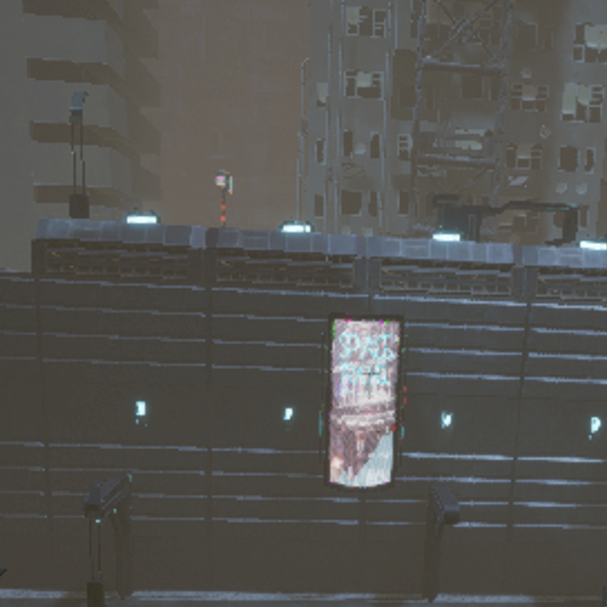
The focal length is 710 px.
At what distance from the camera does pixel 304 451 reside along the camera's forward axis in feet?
89.4

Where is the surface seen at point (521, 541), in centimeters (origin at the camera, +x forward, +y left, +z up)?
(2694, -885, -965)

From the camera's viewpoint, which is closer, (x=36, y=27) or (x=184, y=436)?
(x=184, y=436)

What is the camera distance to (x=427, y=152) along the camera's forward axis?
4105cm

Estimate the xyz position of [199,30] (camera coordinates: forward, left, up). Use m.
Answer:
(72.32, 8.66, 23.52)

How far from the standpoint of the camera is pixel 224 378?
27240 mm

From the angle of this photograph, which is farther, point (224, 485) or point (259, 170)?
point (259, 170)

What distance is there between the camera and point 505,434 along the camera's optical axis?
2709 cm

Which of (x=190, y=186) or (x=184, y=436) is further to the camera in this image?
(x=190, y=186)

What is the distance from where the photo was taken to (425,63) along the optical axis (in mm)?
38228

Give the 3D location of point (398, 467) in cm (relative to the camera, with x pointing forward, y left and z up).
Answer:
(2698, -374, -647)

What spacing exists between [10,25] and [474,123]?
2395 cm

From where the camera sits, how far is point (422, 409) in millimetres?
27186

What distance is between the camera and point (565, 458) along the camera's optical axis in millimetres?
26873

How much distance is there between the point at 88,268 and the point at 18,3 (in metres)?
20.0

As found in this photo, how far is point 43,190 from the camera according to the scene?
42.1 m

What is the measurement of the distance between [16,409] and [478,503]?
17952 millimetres

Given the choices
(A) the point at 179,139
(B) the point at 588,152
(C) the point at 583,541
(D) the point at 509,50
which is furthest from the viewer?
(A) the point at 179,139

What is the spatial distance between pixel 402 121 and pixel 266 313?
18.3 meters

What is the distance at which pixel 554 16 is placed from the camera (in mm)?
40501

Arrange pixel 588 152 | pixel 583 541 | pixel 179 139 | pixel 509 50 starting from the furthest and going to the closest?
pixel 179 139 > pixel 588 152 > pixel 509 50 > pixel 583 541

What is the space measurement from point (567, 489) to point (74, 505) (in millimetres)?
19326

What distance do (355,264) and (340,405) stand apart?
17.4 ft
